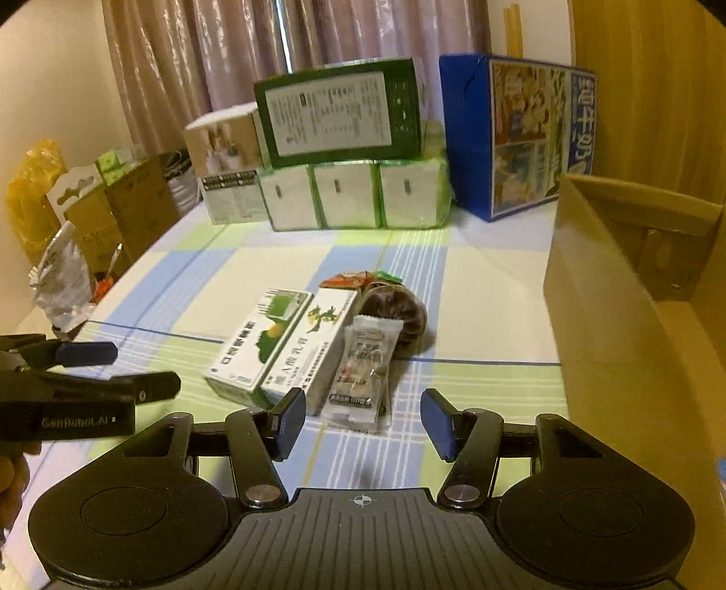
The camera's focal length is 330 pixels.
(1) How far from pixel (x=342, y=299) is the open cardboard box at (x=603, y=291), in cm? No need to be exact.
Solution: 21 cm
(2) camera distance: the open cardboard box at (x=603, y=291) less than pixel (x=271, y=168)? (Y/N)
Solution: Y
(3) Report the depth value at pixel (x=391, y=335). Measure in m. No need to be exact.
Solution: 0.26 m
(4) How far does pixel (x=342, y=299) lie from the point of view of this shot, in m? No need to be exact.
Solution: 0.31 m
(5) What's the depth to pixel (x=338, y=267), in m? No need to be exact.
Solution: 0.40 m
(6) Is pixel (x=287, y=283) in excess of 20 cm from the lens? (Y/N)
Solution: Y
